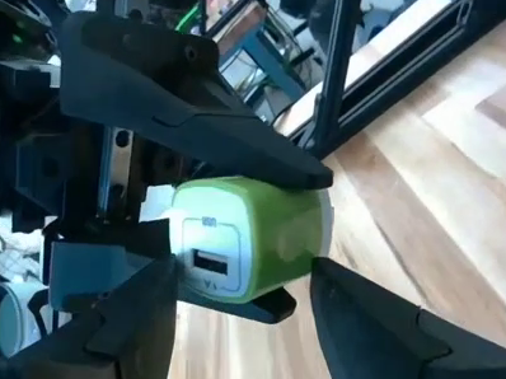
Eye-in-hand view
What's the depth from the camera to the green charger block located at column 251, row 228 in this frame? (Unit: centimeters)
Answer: Around 9.1cm.
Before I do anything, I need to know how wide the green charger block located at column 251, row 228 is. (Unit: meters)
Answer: 0.027m wide.
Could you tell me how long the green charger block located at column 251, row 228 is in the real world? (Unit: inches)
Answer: Probably 1.6in.
